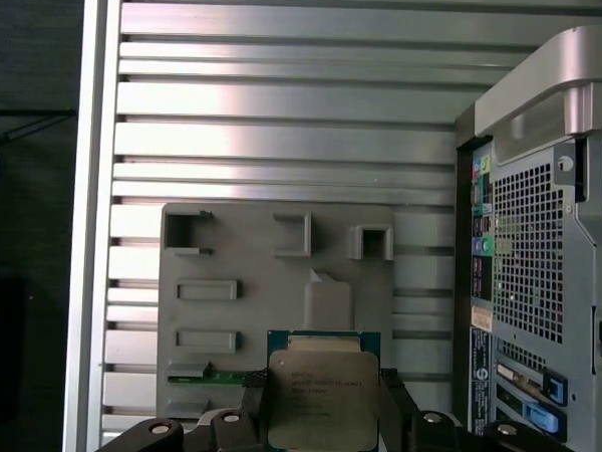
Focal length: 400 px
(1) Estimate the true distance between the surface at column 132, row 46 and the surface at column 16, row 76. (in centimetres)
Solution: 117.9 cm
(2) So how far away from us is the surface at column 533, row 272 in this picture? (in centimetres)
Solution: 26.5 cm
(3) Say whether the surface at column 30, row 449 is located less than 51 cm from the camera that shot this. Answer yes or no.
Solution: no
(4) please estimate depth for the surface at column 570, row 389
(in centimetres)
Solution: 22.2 cm
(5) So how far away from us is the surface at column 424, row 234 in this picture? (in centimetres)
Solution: 37.9 cm
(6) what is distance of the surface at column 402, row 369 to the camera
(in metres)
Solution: 0.372 m
